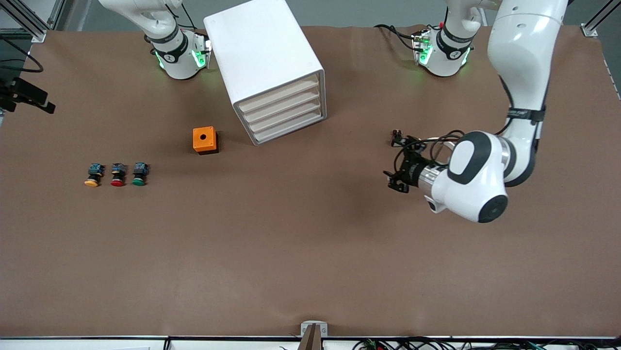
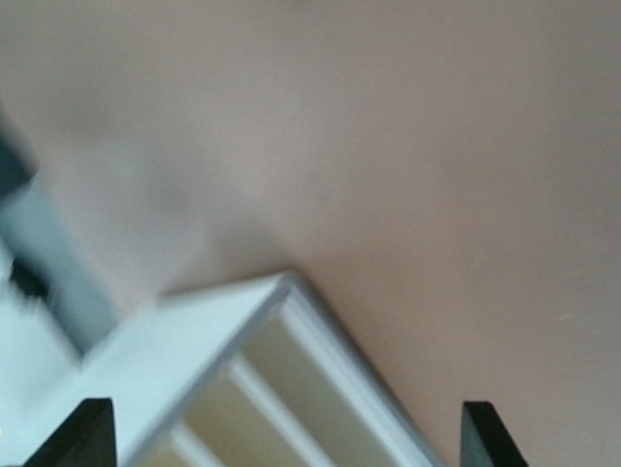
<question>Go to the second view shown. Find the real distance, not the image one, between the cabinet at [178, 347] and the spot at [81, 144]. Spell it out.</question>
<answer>two hundred forty-seven millimetres</answer>
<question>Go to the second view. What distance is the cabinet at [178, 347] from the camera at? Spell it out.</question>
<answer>five hundred thirty-four millimetres</answer>
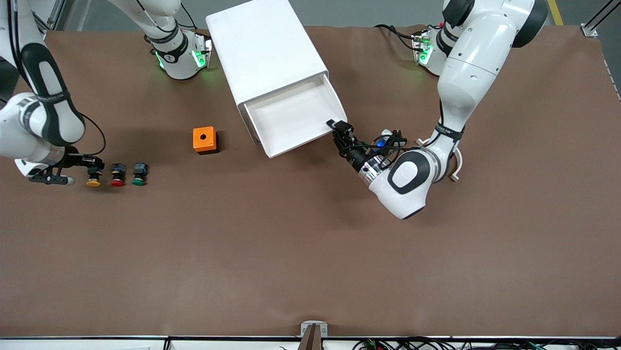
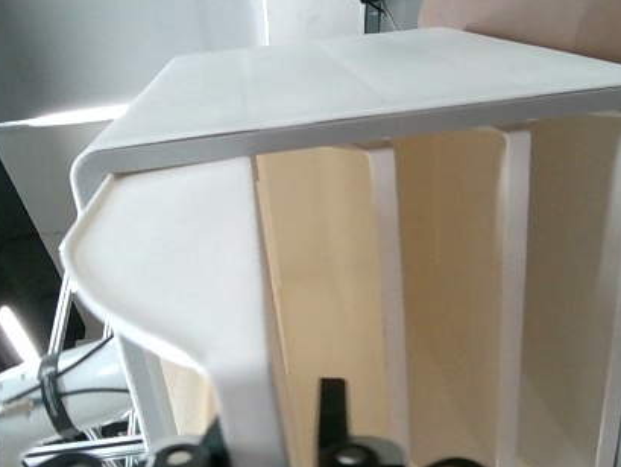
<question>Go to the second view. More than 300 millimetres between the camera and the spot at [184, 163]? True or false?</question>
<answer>true</answer>
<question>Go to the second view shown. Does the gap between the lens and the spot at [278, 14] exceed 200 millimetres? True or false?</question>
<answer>true</answer>
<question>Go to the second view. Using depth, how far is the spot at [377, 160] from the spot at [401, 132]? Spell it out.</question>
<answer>thirty-one millimetres</answer>
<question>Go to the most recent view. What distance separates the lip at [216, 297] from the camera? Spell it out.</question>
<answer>one hundred forty-eight millimetres</answer>
